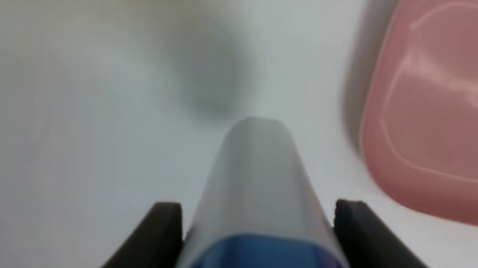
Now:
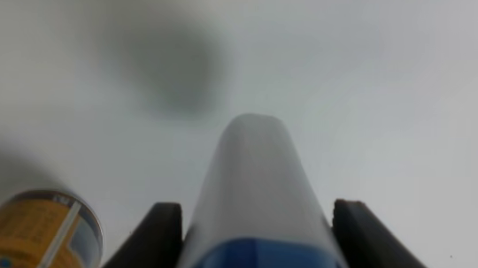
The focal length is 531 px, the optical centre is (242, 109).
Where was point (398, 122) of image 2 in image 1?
out of view
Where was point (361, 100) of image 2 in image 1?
out of view
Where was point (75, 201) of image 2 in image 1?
out of view
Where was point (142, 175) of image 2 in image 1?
out of view
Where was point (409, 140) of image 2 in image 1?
out of view
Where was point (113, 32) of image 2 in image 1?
hidden
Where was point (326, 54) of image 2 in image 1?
out of view
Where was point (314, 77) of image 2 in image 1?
out of view
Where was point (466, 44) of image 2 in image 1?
out of view
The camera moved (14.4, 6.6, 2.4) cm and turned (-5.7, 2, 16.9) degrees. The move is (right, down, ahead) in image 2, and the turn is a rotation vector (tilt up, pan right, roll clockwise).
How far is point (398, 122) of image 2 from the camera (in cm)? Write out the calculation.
Same point in image 1: out of view, so can't triangulate
Depth ≈ 30.8 cm
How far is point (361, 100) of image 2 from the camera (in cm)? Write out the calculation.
Same point in image 1: out of view, so can't triangulate
Depth ≈ 30.4 cm
